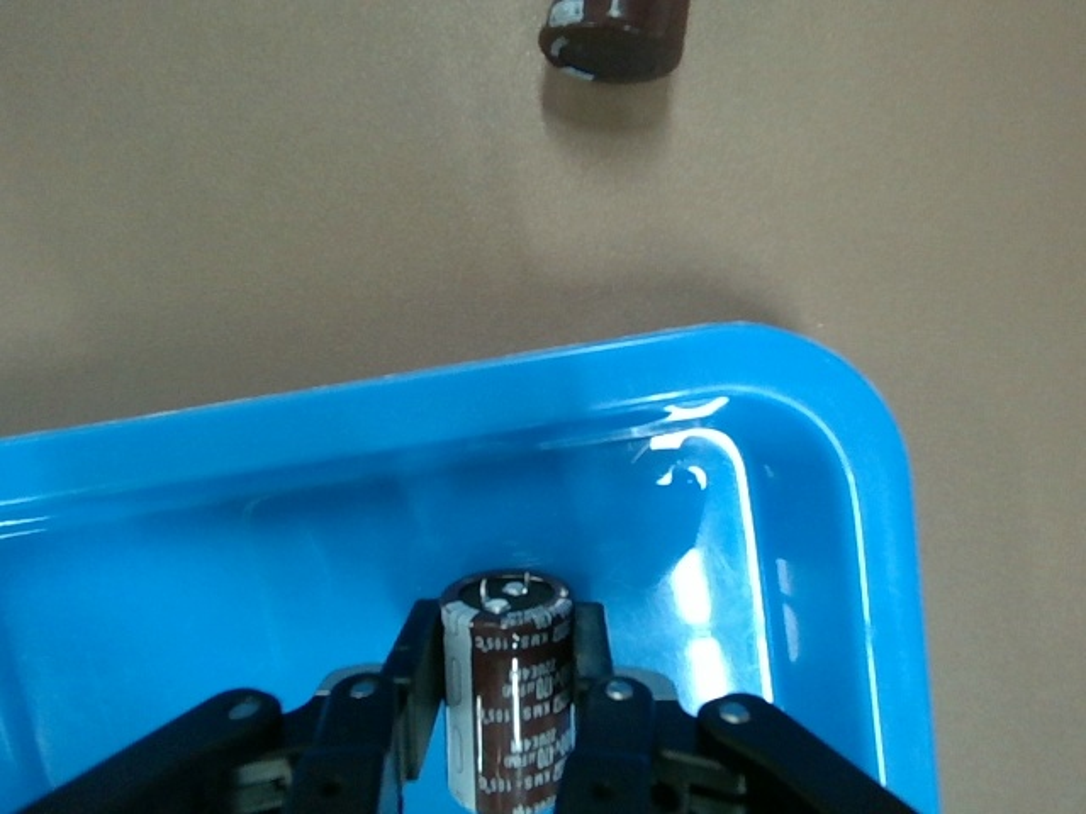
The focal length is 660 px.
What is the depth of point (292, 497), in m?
0.160
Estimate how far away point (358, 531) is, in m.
0.161
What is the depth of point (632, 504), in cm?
15.9
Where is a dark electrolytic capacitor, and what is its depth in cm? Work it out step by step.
Position in the image: (604, 41)
Opposite edges: (540, 41), (682, 41)
Size in pixels = 682 - 540 = 142 px
True size ~ 2.8 cm
Distance from the camera = focal length * true size / size in pixels = 660 * 2.8 / 142 = 13.0 cm
